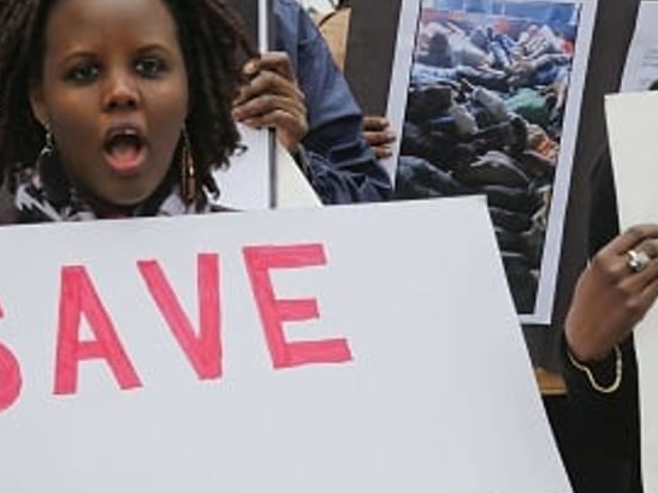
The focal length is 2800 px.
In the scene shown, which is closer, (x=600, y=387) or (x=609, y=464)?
(x=600, y=387)

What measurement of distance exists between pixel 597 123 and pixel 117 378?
5.50 feet

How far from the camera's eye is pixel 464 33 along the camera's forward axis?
16.4 feet

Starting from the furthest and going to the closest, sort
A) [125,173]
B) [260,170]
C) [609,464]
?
[609,464] → [260,170] → [125,173]

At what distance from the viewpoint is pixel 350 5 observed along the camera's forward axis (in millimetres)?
5048

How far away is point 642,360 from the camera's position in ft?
12.9

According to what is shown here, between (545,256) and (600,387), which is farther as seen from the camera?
(545,256)

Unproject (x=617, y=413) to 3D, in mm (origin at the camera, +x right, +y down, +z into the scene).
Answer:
(423, 244, 4097)

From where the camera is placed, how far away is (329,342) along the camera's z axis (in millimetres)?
3650

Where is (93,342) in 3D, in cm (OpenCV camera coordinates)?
(-30, 12, 356)

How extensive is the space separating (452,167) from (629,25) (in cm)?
41

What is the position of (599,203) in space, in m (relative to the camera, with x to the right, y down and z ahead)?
(0.40, -0.06, 4.15)

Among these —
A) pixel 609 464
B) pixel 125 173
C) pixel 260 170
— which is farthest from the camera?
pixel 609 464

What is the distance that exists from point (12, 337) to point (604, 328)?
85 cm

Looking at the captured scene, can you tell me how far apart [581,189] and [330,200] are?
662 mm

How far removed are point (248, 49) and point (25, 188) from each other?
0.36 m

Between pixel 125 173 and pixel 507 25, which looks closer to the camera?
pixel 125 173

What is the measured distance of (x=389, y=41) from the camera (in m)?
4.99

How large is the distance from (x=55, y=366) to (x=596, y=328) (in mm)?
799

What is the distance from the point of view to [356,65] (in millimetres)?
4998

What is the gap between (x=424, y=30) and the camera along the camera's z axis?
4.99 m

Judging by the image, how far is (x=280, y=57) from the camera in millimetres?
4275

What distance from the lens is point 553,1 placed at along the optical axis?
4.99 meters
